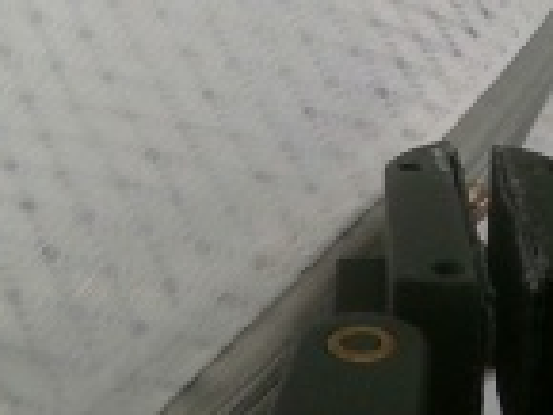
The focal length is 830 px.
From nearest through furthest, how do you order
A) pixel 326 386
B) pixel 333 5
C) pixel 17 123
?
pixel 326 386, pixel 17 123, pixel 333 5

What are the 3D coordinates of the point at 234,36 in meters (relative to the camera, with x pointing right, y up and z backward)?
(-0.008, 0.034, -0.165)

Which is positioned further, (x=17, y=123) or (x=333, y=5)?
(x=333, y=5)

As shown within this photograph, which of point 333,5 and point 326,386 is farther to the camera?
point 333,5

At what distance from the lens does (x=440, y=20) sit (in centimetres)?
18.5

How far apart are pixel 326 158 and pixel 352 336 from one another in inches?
3.61

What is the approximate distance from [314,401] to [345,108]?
109 millimetres

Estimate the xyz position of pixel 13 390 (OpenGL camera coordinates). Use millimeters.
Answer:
(-36, -25, -120)

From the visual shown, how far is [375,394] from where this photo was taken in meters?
0.067

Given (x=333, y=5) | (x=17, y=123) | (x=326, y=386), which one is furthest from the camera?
(x=333, y=5)

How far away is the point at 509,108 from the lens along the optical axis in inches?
7.38

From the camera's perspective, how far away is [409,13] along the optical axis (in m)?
0.182

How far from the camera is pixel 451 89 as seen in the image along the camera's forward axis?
0.181 m

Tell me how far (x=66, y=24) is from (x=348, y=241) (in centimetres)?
6.4

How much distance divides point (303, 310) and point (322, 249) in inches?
0.51

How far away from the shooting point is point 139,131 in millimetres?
152

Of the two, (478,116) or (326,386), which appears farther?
(478,116)

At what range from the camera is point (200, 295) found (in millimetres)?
143

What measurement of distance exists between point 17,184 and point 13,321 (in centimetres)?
2.3

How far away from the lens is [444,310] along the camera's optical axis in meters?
0.081

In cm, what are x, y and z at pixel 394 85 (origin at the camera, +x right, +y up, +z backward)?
(2.6, 2.6, -17.5)

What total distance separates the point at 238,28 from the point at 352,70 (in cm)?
2.5

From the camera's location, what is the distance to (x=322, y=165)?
0.536 feet
